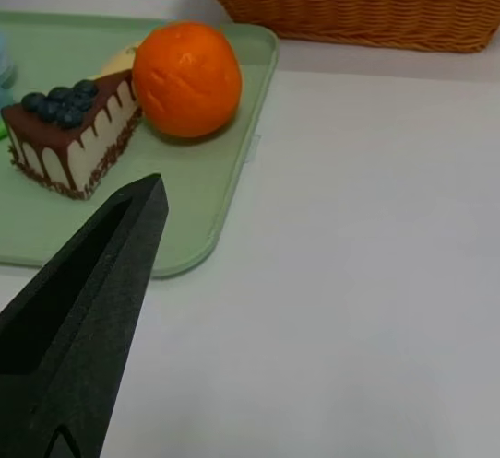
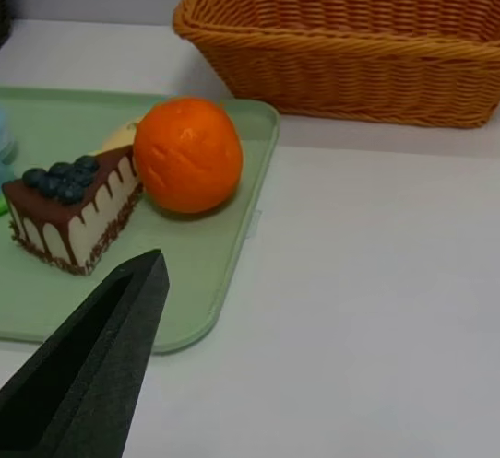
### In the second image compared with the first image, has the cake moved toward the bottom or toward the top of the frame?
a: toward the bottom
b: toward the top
a: toward the bottom

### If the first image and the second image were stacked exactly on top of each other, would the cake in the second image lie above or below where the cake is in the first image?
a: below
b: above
a: below

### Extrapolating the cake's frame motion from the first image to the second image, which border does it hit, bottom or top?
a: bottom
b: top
a: bottom

